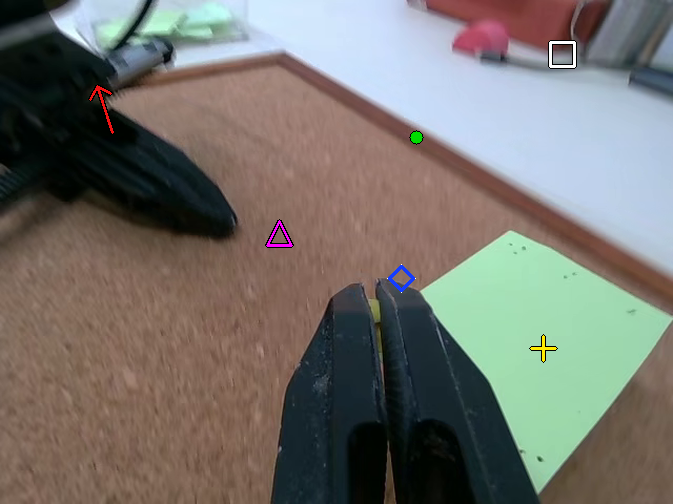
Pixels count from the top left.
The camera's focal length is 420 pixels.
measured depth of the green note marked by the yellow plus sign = 12.7 cm
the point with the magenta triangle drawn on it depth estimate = 18.5 cm
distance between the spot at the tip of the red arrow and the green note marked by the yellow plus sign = 19.0 cm
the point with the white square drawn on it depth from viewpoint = 46.7 cm
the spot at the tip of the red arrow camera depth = 16.4 cm
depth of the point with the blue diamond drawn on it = 17.1 cm
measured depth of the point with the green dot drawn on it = 26.0 cm
